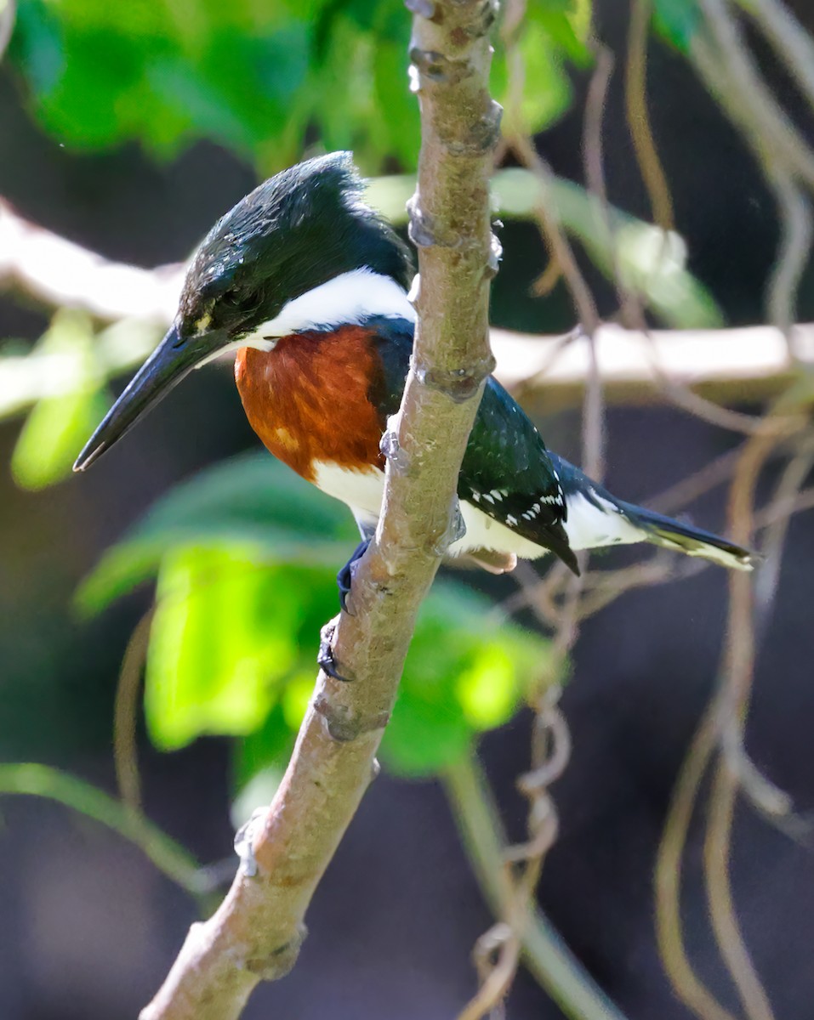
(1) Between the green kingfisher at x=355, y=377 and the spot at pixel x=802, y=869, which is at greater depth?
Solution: spot at pixel x=802, y=869
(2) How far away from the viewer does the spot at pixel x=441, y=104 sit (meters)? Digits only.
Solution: 0.233
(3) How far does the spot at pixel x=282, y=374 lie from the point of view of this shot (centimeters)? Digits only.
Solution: 36.1
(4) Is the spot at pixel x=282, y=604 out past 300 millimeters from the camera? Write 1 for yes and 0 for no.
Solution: 1
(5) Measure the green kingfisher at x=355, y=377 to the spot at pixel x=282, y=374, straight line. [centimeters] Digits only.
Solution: 1.8
